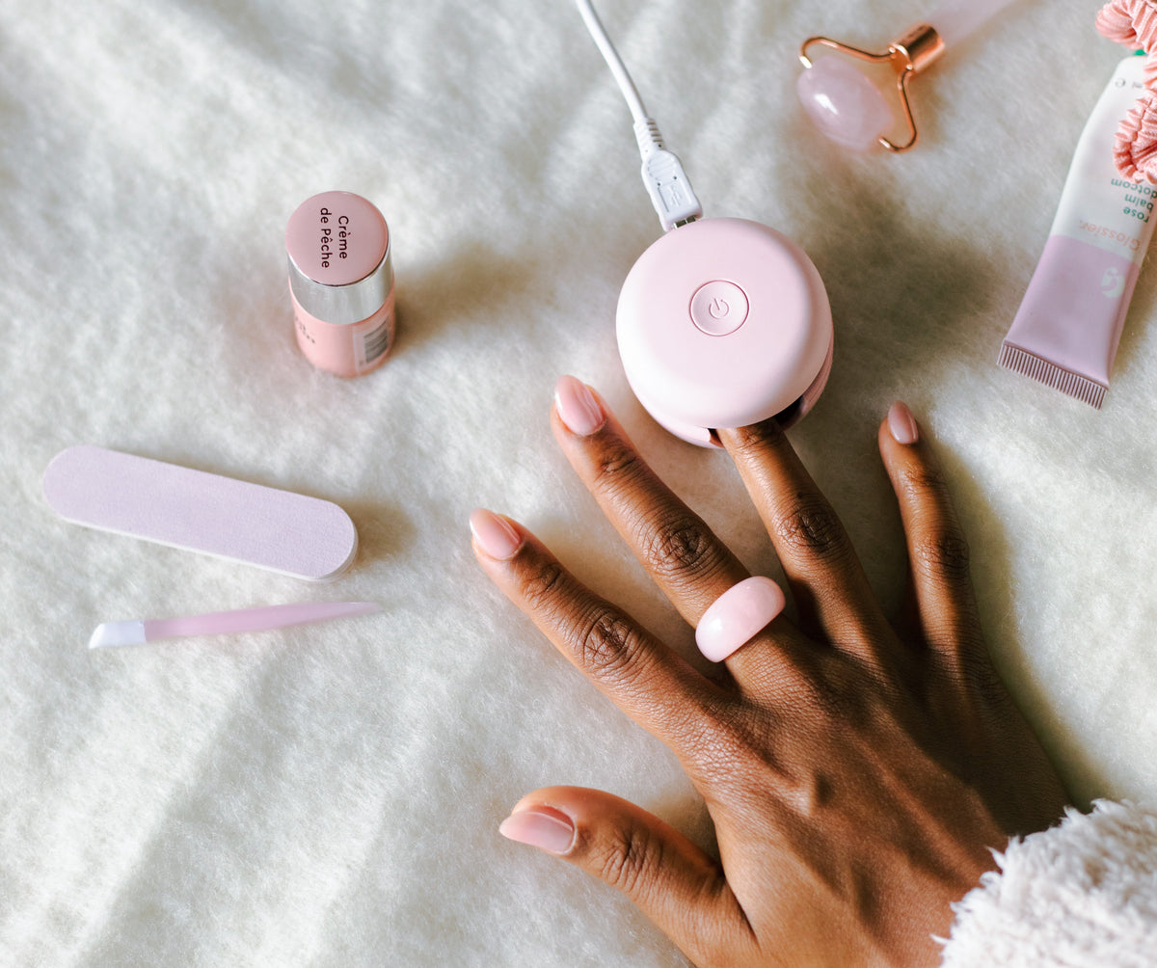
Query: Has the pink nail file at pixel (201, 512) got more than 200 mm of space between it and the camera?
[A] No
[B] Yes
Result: B
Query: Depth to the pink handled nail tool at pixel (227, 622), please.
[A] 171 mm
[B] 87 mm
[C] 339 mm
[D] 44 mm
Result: C
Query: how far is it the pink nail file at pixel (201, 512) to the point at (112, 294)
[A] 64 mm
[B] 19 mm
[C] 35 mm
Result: A
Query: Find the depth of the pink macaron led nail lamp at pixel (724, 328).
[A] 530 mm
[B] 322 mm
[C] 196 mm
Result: B
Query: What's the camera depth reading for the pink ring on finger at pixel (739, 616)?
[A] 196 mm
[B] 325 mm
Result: B
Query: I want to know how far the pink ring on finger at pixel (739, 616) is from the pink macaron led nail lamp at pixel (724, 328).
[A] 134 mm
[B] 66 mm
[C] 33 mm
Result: B
